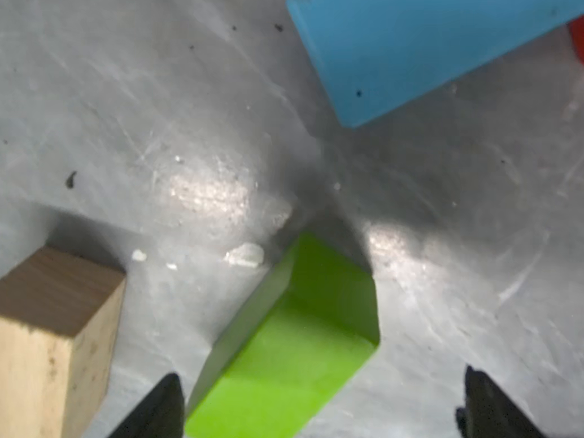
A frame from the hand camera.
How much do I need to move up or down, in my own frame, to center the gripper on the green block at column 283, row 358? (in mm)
up: 3 mm

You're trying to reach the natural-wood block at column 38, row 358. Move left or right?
left

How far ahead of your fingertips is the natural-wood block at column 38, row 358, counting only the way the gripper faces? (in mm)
12 mm

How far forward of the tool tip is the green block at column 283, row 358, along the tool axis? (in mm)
9 mm

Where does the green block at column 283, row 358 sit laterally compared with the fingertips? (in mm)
left: 7 mm

